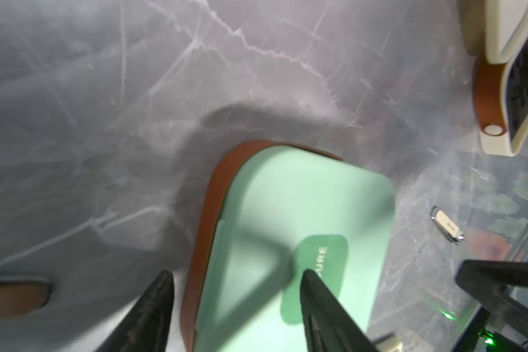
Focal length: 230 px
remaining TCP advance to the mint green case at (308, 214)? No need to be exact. About 1 centimeter.
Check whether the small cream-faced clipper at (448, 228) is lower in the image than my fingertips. No.
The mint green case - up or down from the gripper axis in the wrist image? Up.
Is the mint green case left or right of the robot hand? Right.
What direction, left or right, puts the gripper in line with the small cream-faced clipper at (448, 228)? Right.
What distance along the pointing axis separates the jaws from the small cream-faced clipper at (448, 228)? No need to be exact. About 11 centimeters.
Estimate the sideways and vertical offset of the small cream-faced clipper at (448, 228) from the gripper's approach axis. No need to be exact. Shift 21 centimeters right and 8 centimeters down.
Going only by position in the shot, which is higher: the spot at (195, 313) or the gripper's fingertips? In the shot, the gripper's fingertips appear higher than the spot at (195, 313).
